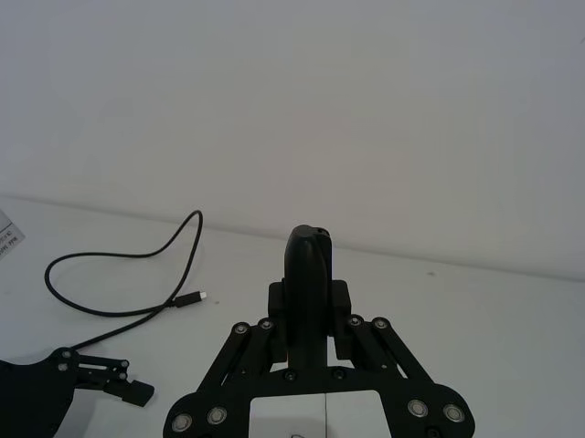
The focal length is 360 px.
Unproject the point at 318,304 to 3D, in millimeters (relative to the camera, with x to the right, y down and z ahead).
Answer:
(10, 36, 153)

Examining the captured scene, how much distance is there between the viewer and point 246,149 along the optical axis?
0.51 m

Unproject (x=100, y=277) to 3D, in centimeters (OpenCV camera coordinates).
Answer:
(-23.5, 7.2, 43.2)

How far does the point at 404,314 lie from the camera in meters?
0.38

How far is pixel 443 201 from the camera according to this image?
1.588 ft

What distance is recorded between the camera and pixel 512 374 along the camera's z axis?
1.058 ft

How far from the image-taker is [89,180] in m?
0.60

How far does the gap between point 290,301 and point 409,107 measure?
0.36 m

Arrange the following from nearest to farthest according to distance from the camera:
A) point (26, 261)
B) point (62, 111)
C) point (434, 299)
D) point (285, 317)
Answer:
1. point (285, 317)
2. point (434, 299)
3. point (26, 261)
4. point (62, 111)

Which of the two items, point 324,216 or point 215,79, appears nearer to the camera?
point 215,79

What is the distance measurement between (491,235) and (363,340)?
0.43 meters

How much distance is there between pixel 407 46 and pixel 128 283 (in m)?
0.43

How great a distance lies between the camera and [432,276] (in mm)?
452

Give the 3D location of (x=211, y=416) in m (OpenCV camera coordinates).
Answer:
(-0.023, 0.056, 0.100)

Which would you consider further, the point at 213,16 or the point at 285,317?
the point at 213,16

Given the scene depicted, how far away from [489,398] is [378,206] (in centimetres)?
27.2

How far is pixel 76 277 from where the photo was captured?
1.411ft

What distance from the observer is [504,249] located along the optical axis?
493 millimetres

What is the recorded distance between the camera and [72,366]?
0.24 metres

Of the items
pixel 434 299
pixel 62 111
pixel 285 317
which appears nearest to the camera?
pixel 285 317

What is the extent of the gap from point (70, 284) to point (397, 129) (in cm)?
43.9

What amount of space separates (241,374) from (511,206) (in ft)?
1.52

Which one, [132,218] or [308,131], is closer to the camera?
[308,131]
